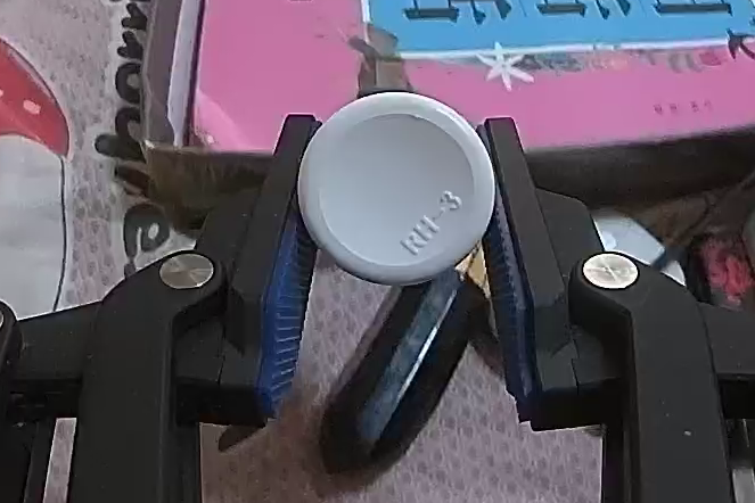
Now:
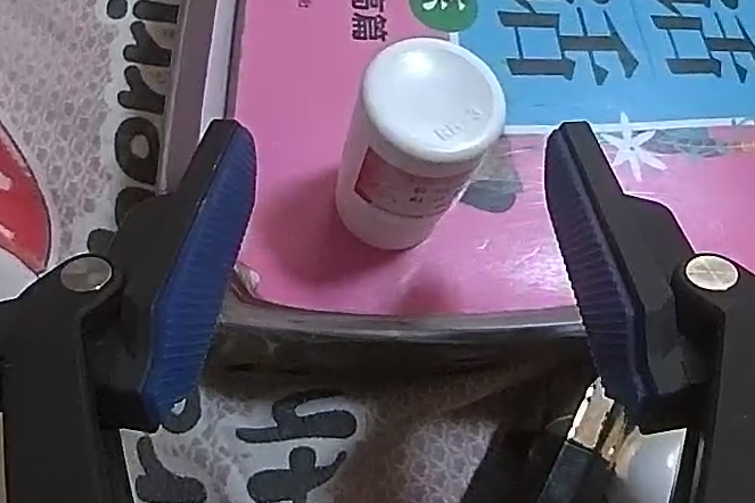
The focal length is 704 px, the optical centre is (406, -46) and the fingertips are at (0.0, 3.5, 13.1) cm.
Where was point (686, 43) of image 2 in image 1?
out of view
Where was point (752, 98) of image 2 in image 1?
[613, 30]
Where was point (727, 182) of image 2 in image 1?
[586, 90]
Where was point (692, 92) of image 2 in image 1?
[559, 27]
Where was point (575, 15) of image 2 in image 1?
out of view
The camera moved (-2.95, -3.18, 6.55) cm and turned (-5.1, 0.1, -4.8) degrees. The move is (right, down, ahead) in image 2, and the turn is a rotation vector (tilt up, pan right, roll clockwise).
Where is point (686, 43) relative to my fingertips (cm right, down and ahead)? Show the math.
Match in image 1: out of view, so can't triangulate
Depth by eye ≈ 20.4 cm
Right of the camera ≈ 8.6 cm
Down from the camera ≈ 2.7 cm
Offset = (right, down, depth) - fingertips = (8.6, 2.7, 20.4) - (0.0, 3.5, 13.1) = (8.6, -0.8, 7.3) cm
Between the fingers? no
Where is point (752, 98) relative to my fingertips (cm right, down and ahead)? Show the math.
Match in image 1: (613, 30)
Lens distortion: too large to triangulate
Depth by eye ≈ 19.3 cm
Right of the camera ≈ 10.5 cm
Down from the camera ≈ 4.4 cm
Offset = (right, down, depth) - fingertips = (10.5, 4.4, 19.3) - (0.0, 3.5, 13.1) = (10.5, 0.9, 6.2) cm
Between the fingers? no
